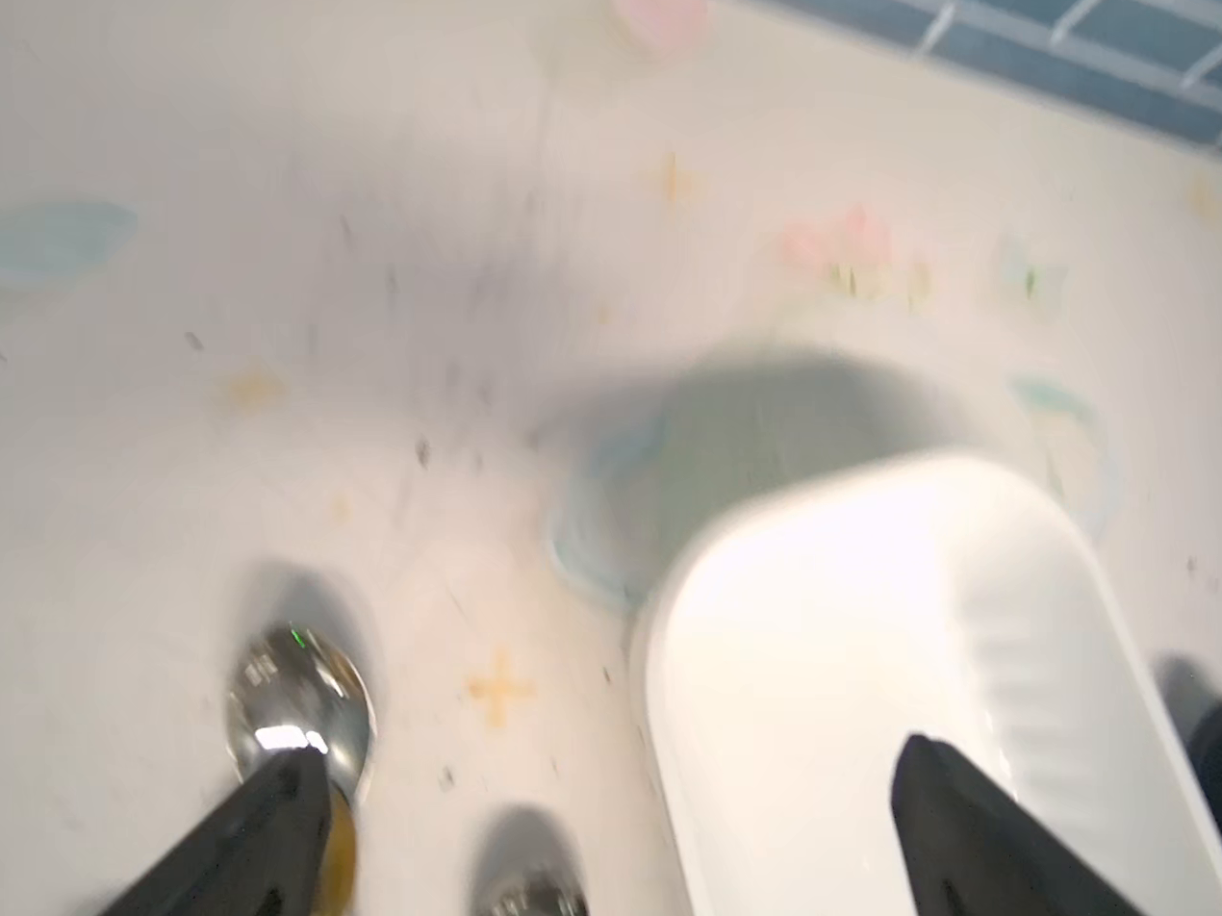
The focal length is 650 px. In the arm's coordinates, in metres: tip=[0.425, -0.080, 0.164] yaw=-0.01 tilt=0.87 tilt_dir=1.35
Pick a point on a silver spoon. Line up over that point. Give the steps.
Silver spoon: at (299, 704)
Going straight down, the gripper lands at: (517, 687)
Offset right in the image ≈ -0.065 m
Offset up in the image ≈ -0.003 m
Image right, in the arm's axes = (cos(yaw), sin(yaw)) = (cos(-0.01), sin(-0.01)) = (1.000, -0.010)
Image up, in the arm's axes = (-sin(yaw), cos(yaw)) = (0.010, 1.000)
Move = offset right × image right + offset up × image up = -0.065 × (1.000, -0.010) + (-0.003) × (0.010, 1.000) = (-0.065, -0.002) m
Goal = tip + move = (0.425, -0.080) + (-0.065, -0.002) = (0.360, -0.082) m
Length of the move = √((-0.065)² + (-0.002)²) = 0.065 m
Lined up already (within 0.02 m)? 0.065 ≥ 0.02, so no
